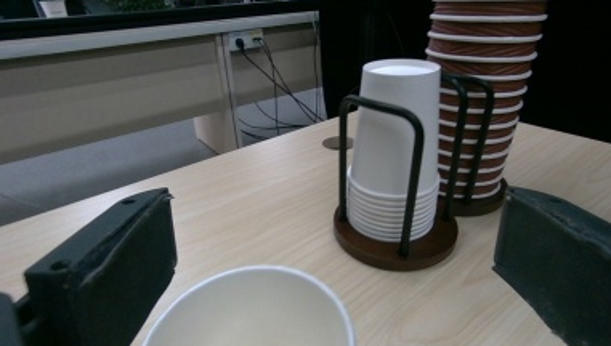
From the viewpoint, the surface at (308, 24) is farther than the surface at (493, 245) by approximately 57.0 inches.
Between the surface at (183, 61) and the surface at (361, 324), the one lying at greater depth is the surface at (183, 61).
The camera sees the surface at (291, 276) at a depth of 5.8 inches.
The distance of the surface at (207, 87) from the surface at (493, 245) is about 58.7 inches.
